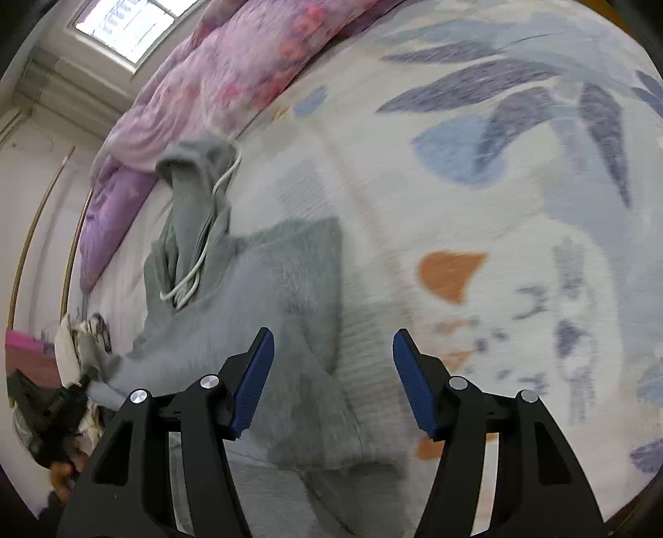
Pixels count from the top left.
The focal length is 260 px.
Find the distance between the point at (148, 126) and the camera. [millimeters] 429 millimeters
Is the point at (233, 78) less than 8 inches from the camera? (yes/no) no
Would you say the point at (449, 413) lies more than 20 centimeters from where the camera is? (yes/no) no
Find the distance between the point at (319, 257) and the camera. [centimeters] 21.8 centimeters
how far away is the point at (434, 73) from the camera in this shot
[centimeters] 22.5 centimeters
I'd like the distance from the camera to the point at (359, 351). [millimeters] 181 millimeters
